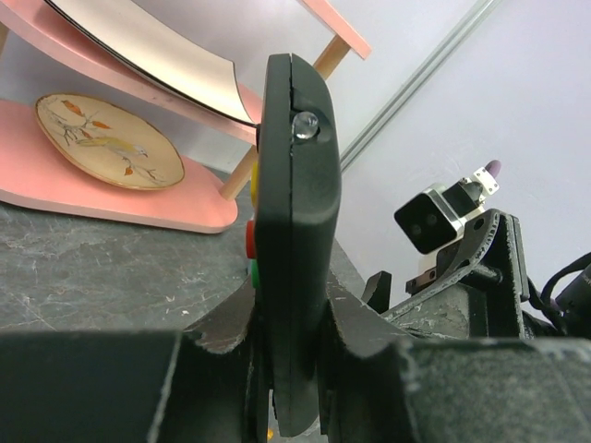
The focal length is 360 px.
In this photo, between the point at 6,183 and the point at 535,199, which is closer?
the point at 6,183

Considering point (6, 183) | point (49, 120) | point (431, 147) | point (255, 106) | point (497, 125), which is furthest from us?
point (431, 147)

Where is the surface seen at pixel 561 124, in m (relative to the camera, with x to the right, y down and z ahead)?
(0.495, -0.187, 0.680)

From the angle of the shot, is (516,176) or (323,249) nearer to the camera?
(323,249)

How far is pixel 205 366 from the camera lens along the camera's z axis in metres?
0.041

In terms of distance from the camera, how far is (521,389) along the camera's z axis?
3.1 centimetres

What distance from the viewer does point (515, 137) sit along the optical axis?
2.387 feet

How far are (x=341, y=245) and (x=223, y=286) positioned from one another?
0.488 meters

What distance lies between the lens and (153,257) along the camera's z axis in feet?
1.538

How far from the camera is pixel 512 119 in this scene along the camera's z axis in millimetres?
737

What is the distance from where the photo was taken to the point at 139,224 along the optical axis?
494 millimetres

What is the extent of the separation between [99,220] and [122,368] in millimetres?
484

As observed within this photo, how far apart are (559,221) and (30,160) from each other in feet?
2.707

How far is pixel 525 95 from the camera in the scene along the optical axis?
0.728 metres

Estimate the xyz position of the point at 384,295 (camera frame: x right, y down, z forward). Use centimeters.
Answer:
(6.2, 5.5, 27.0)

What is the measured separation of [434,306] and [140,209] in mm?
415

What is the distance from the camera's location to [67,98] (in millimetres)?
506

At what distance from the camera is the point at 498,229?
0.632 ft

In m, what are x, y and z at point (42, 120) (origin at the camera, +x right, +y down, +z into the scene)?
(-0.312, -0.123, 0.432)

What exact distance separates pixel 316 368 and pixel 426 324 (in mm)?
81

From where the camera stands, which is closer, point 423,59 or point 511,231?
point 511,231

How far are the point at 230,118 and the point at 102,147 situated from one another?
0.754 ft

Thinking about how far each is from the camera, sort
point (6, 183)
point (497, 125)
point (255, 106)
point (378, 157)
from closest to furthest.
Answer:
point (6, 183) → point (255, 106) → point (497, 125) → point (378, 157)
